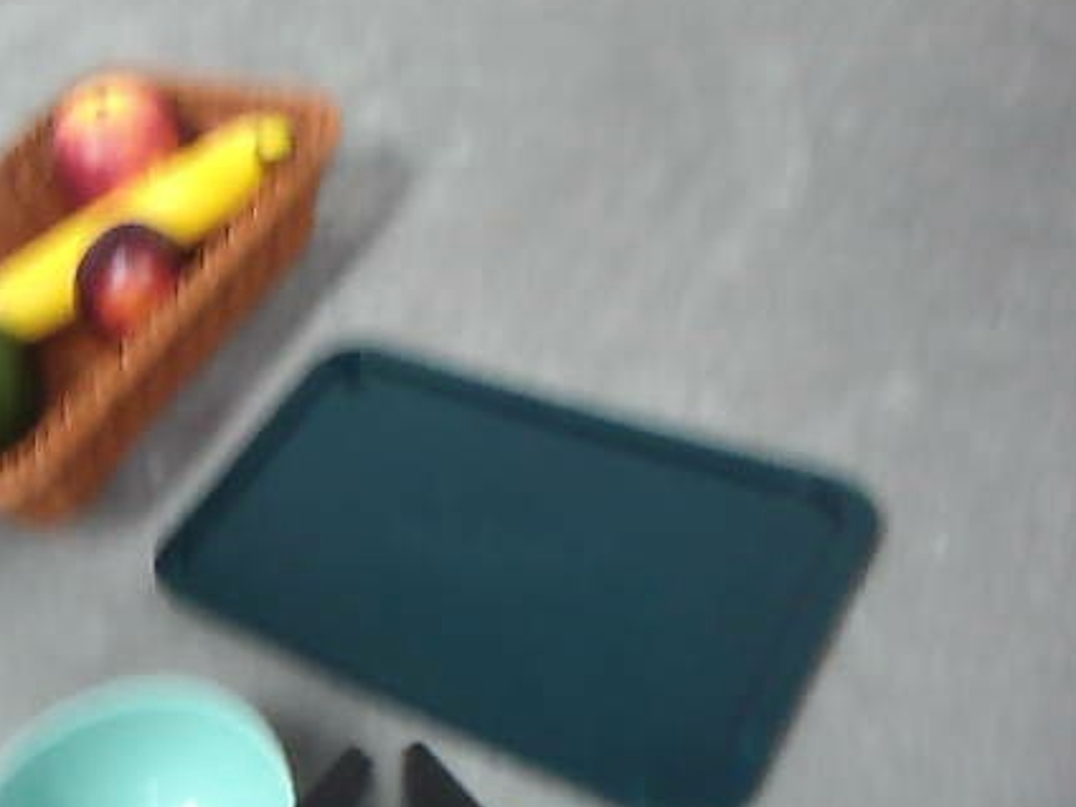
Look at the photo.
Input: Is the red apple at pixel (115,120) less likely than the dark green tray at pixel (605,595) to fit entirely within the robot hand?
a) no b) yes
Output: a)
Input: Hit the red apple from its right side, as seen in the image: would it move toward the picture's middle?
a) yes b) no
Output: b)
